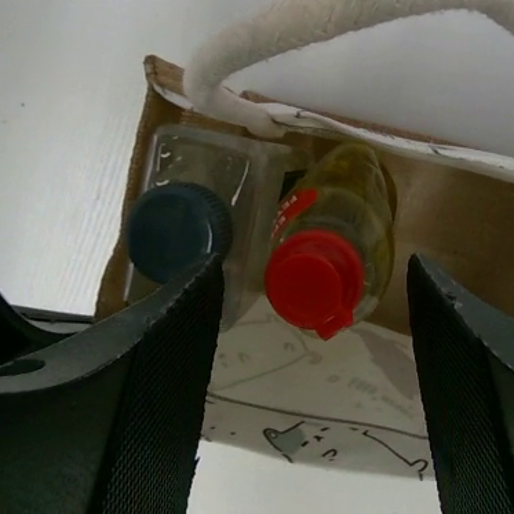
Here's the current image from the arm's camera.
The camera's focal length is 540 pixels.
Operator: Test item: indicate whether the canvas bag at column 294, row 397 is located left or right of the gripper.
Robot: left
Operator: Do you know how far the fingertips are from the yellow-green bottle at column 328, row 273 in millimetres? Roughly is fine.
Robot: 6
